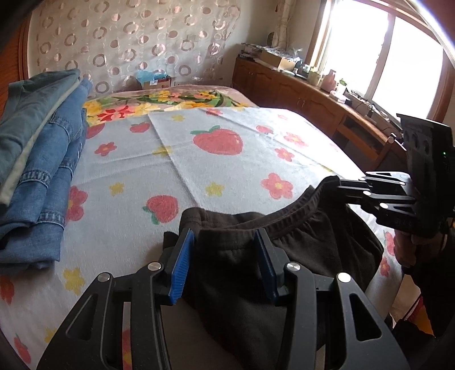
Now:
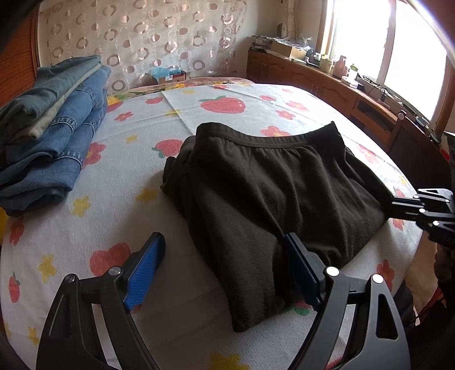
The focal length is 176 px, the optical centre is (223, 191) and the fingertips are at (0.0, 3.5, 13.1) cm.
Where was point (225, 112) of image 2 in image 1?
[221, 153]
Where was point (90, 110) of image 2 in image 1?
[66, 149]
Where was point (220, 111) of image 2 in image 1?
[215, 151]
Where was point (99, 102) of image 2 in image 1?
[77, 133]
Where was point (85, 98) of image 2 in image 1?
[59, 137]
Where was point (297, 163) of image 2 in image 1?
[312, 241]
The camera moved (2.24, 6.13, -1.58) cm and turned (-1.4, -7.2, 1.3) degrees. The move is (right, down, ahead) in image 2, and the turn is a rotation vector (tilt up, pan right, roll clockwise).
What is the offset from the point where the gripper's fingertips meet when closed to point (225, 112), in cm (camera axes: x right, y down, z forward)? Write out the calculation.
Same point in image 1: (221, 153)
Lens distortion: too large to triangulate
Depth ≈ 24.4 cm
Right of the camera ≈ 0.3 cm
Down from the camera ≈ -11.8 cm
Offset = (right, down, depth) - fingertips = (0.3, -11.8, 24.4) - (0.0, 3.5, 13.1) = (0.3, -15.3, 11.3) cm
Is that point where the fingertips would close? no
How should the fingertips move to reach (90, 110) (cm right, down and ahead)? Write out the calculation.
Same point in image 1: (66, 149)
Lens distortion: too large to triangulate
Depth ≈ 16.1 cm
Right of the camera ≈ -17.2 cm
Down from the camera ≈ -10.6 cm
Offset = (right, down, depth) - fingertips = (-17.2, -10.6, 16.1) - (0.0, 3.5, 13.1) = (-17.2, -14.1, 3.0) cm
Is that point where the fingertips would close? no
